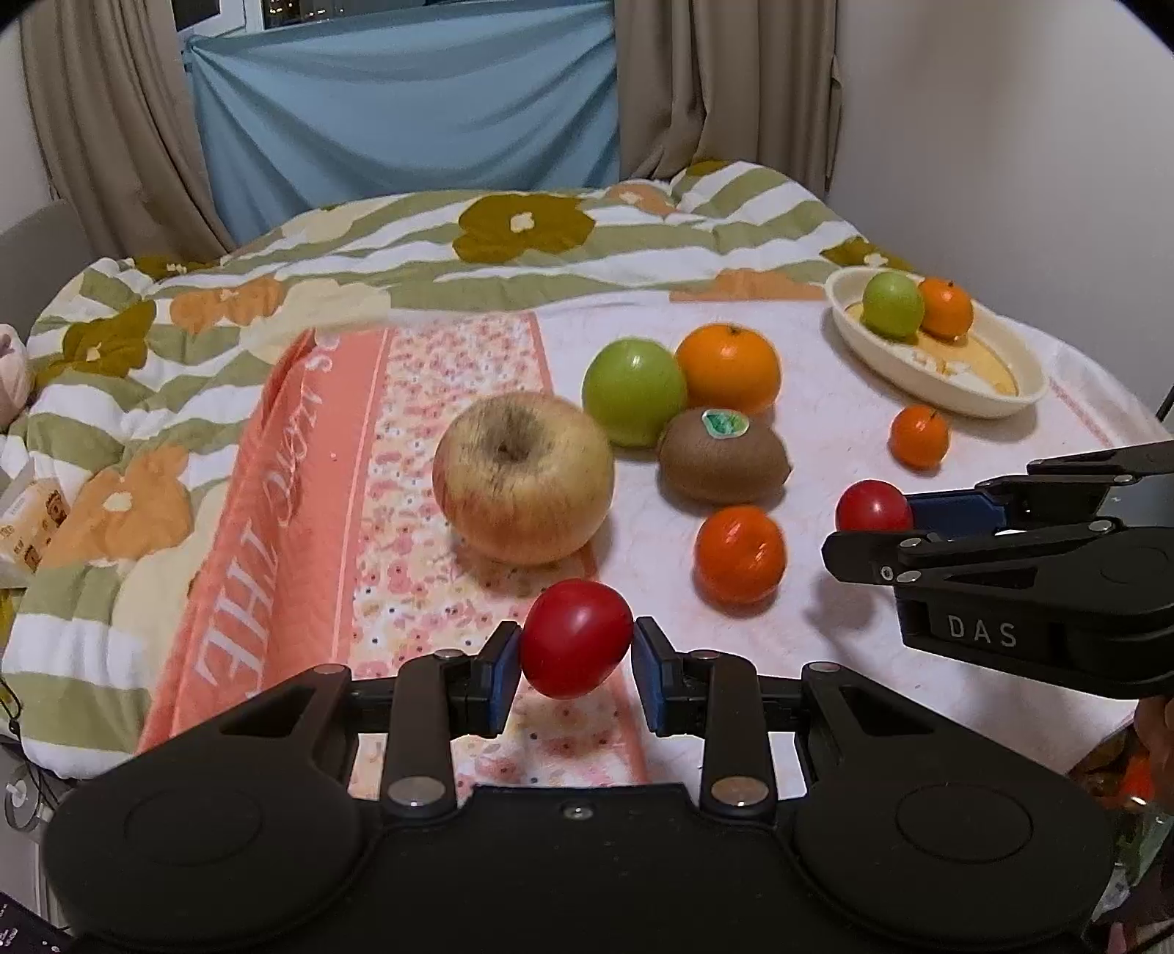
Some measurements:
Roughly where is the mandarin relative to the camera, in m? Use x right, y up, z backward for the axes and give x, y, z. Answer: (0.062, -0.016, -0.204)
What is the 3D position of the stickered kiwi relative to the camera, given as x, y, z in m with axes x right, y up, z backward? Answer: (0.064, 0.024, -0.235)
